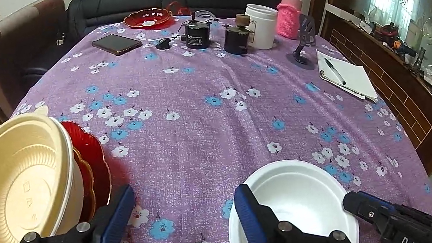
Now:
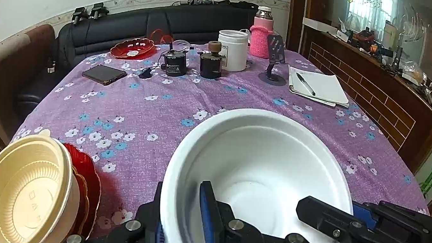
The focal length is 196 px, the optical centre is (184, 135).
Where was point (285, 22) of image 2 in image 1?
[306, 5]
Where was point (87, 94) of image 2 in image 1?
[96, 64]
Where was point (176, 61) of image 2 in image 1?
[199, 33]
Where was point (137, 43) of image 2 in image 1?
[154, 13]
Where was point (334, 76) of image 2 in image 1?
[361, 67]
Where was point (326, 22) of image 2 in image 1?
[349, 11]
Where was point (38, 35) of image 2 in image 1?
[46, 7]
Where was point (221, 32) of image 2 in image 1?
[249, 6]
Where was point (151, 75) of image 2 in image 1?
[169, 46]
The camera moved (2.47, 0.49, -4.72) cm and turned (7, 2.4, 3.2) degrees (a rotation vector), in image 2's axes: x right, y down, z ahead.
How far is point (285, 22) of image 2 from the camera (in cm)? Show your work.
Same point in image 1: (306, 5)
Lens distortion: too large to triangulate
Estimated depth ≈ 153.5 cm
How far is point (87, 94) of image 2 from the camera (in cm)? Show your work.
Same point in image 1: (96, 64)
Lens distortion: too large to triangulate
Estimated depth ≈ 44.6 cm
